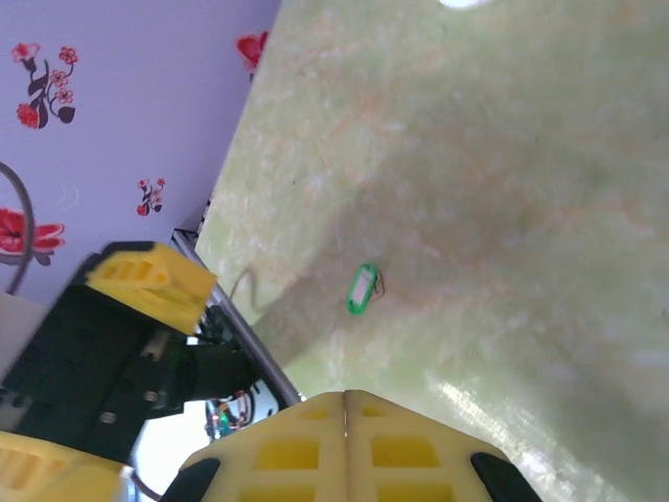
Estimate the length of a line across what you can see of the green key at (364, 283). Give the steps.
Actual size ≈ 5.0 cm
Opposite edges: (352, 314), (372, 264)
Size in the image = √((372 − 352)² + (314 − 264)²) = 54 px
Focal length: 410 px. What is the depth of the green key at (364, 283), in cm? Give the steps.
Distance = focal length × actual size ÷ size in the image = 410 × 5.0 ÷ 54 = 38.0 cm
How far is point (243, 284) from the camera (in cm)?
51.5
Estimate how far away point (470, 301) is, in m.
0.29
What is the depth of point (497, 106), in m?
0.29
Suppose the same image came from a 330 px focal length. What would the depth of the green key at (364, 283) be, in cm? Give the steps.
Distance = focal length × actual size ÷ size in the image = 330 × 5.0 ÷ 54 = 30.6 cm
